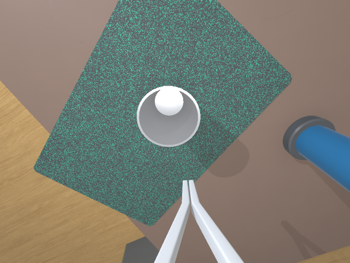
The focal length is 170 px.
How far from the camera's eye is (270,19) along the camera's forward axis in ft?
0.872

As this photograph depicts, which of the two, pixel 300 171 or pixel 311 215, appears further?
pixel 311 215

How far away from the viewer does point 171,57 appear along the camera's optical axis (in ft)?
0.925

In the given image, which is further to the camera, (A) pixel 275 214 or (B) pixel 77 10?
(A) pixel 275 214

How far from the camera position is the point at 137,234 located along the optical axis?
1.693m

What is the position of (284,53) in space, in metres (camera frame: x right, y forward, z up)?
(0.185, 0.285, 0.130)

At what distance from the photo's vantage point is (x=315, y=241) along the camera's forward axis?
0.477 metres

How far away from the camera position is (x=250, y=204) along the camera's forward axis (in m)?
0.417

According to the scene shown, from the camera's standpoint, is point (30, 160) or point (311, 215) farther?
point (30, 160)

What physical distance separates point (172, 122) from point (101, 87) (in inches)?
5.48

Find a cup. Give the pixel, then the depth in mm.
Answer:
(168, 116), 313 mm

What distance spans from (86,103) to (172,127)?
16.7 centimetres

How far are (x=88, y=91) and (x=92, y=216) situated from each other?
1668mm

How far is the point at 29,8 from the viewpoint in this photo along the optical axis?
252 millimetres

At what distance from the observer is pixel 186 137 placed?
0.772 ft

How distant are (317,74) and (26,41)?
1.609 feet

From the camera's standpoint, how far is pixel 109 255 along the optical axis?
1.810 meters

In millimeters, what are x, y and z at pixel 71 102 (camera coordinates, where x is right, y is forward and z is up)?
(-187, 306, 53)
